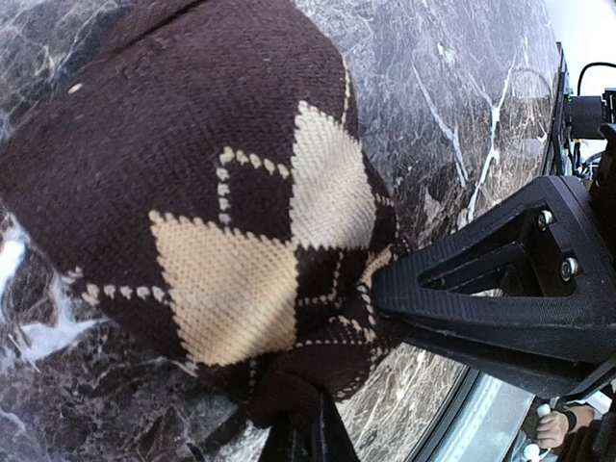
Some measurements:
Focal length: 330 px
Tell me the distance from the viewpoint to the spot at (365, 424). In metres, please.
0.132

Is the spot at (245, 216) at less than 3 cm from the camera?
No.

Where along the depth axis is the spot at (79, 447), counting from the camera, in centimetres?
6.1

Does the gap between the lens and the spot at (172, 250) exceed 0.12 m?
No.

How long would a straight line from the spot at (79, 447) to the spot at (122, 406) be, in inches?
0.7

